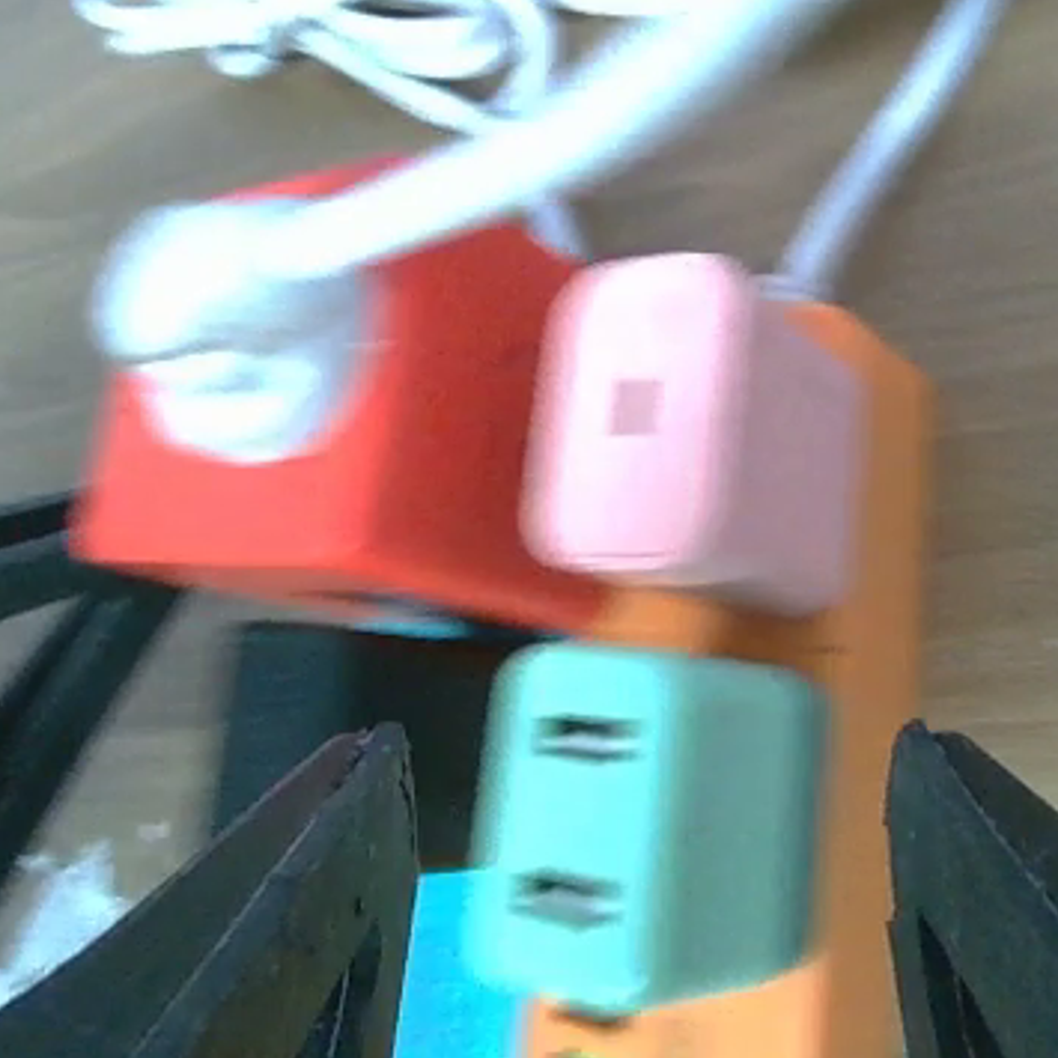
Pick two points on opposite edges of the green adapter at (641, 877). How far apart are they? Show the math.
Actual size: about 3.9 cm
Opposite edges: (628, 1014), (663, 655)
Size in pixels = sqrt((663 - 628)^2 + (1014 - 655)^2) = 361 px
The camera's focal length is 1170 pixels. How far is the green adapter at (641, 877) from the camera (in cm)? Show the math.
Distance = focal length * actual size / size in pixels = 1170 * 3.9 / 361 = 12.6 cm
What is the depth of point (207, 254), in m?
0.13
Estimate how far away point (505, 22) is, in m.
0.28
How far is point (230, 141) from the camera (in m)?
0.35
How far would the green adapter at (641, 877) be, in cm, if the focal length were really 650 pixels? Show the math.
Distance = focal length * actual size / size in pixels = 650 * 3.9 / 361 = 7.0 cm
